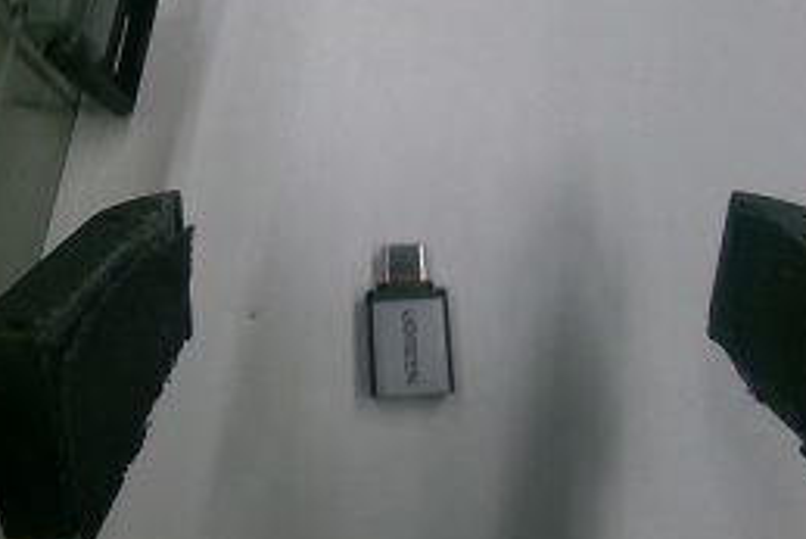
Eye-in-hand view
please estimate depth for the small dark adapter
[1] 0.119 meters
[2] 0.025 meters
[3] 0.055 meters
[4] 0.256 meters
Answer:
1
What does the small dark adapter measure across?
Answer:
0.014 meters
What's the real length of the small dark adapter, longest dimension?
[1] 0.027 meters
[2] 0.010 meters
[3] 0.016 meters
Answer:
1
